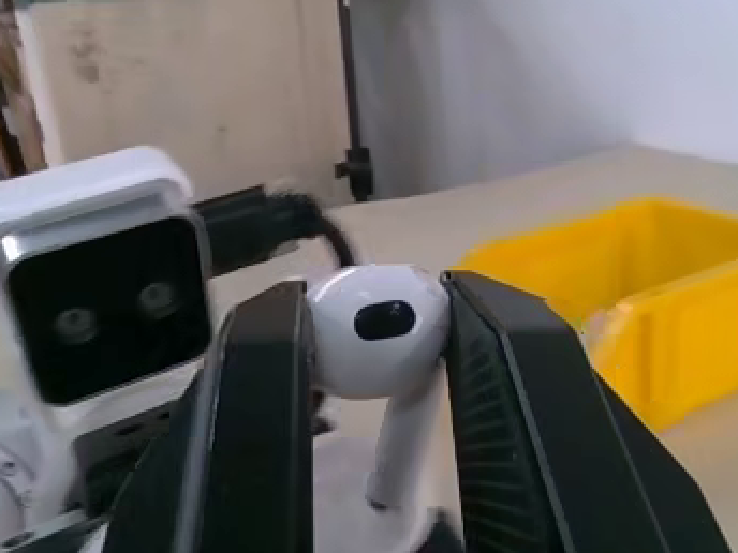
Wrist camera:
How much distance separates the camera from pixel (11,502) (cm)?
Approx. 23.0 cm

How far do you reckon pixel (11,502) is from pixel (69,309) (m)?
Approx. 0.094 m

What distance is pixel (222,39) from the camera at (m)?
Approx. 1.043 m

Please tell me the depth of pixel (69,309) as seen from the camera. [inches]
Approx. 6.5 in

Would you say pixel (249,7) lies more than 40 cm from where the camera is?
Yes

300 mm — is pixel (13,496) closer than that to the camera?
Yes

